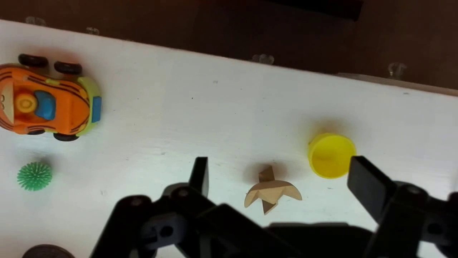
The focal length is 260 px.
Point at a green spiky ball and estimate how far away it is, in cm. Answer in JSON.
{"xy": [35, 176], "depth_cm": 35.1}
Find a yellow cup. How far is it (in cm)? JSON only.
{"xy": [331, 155], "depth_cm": 34.4}
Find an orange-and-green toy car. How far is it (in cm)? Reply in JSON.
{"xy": [61, 104], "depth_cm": 29.4}
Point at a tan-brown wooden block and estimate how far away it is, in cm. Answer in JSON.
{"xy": [267, 175], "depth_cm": 35.7}
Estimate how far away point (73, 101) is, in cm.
29.7
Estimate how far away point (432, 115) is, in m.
0.35
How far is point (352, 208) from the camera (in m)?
0.38
